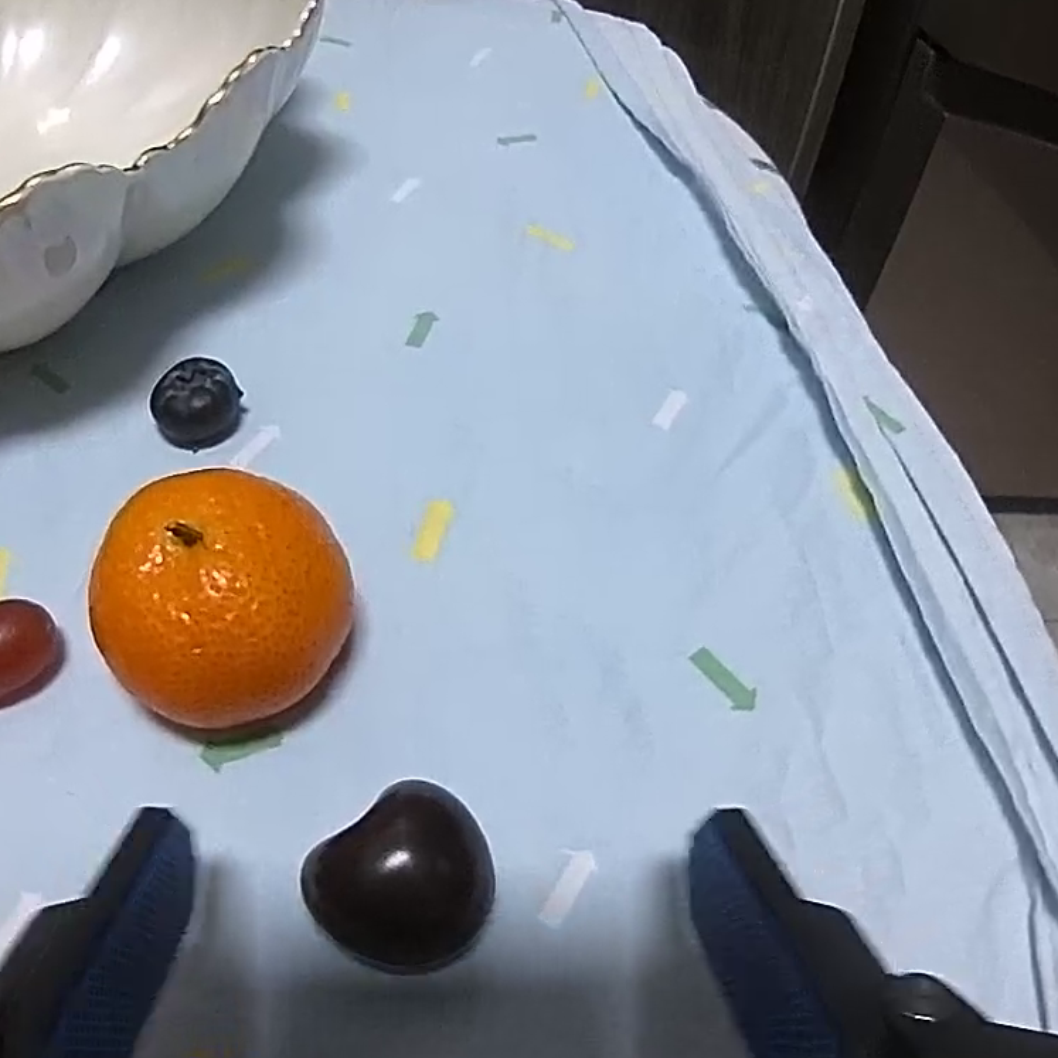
Input: In the OpenGL convention, where the camera looks down the negative z axis, which object has the more negative z value, the blueberry or the dark cherry-like fruit at pixel (401, 876)?
Output: the blueberry
Input: With a horizontal ruler's zero at the left edge of the photo, which has the larger reading, the dark cherry-like fruit at pixel (401, 876) or the blueberry?
Output: the dark cherry-like fruit
Input: Suppose the image is rotated 180 degrees. Which of the dark cherry-like fruit at pixel (401, 876) or the blueberry would end up nearer the top edge?
Output: the dark cherry-like fruit
Input: Using a camera frame where z increases straight out from the lens, is the z value of the dark cherry-like fruit at pixel (401, 876) smaller than that of the blueberry?
Output: yes
Input: If a reach ended at the dark cherry-like fruit at pixel (401, 876) instead of the blueberry, which way must the arm go to fix it, right or left?
Output: left
